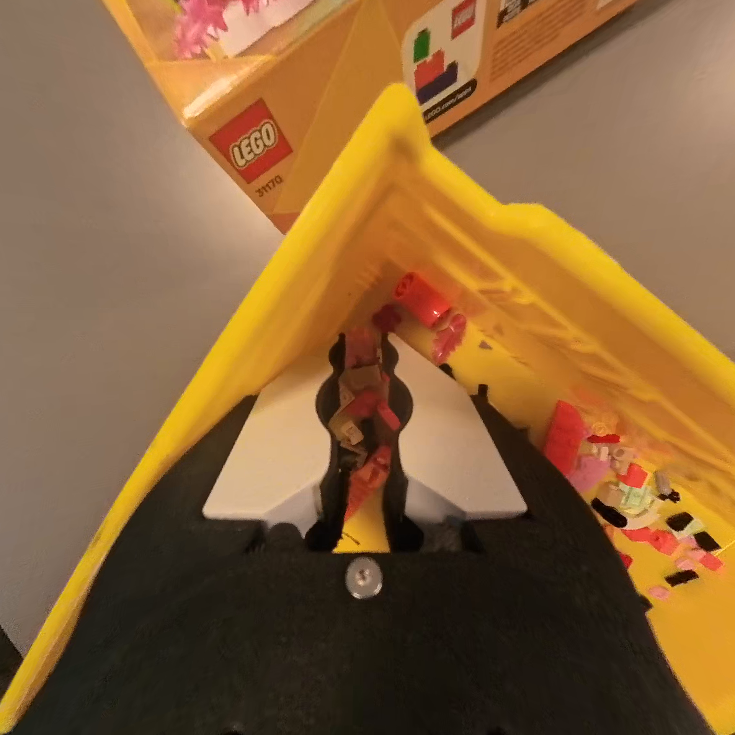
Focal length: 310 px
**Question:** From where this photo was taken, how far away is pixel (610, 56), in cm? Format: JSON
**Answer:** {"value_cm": 13.2}

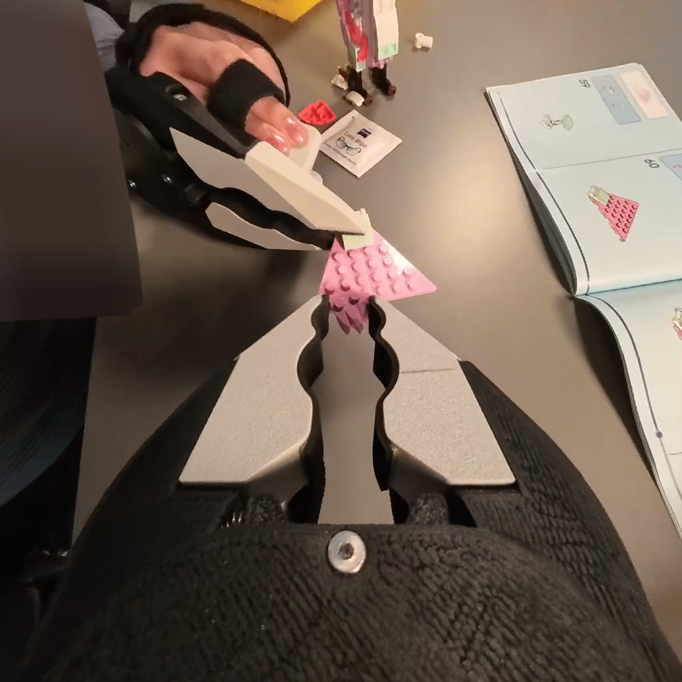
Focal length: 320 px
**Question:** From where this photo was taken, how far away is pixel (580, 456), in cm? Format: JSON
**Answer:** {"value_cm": 16.9}

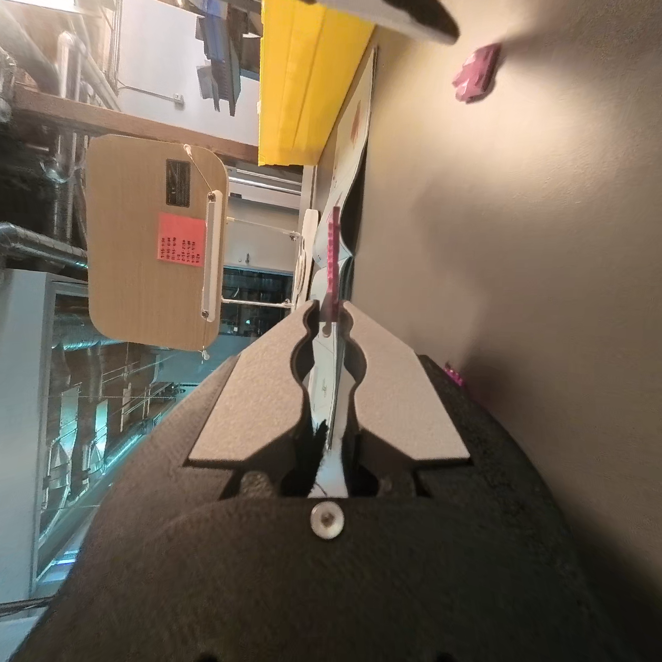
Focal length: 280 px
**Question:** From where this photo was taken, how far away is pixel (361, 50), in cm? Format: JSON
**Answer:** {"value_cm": 28.5}

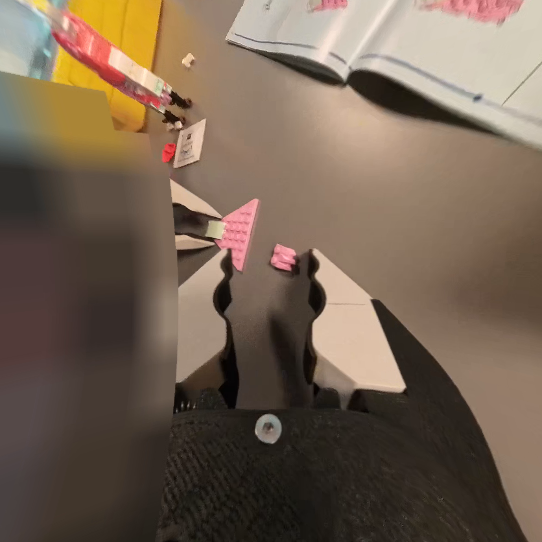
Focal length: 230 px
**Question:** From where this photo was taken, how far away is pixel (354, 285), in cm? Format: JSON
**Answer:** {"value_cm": 10.0}

